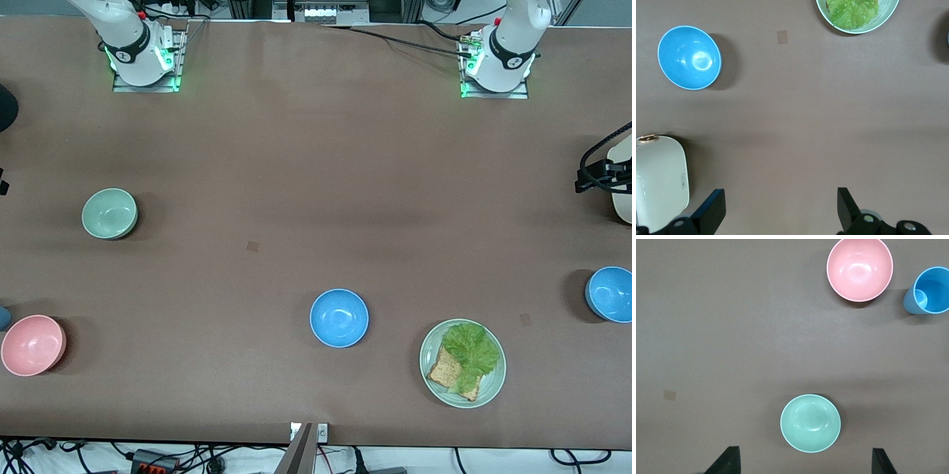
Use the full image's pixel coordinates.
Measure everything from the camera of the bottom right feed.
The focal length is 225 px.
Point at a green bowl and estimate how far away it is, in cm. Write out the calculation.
Pixel: (810, 423)
Edge pixels: (780, 423), (840, 423)
Span in pixels = 840 - 780 = 60 px
Actual span ≈ 13.8 cm
Depth = focal length * actual span / span in pixels = 225 * 13.8 / 60 = 51.8 cm
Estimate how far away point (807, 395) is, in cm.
51.6
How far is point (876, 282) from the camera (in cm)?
48.4
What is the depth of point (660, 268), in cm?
52.6
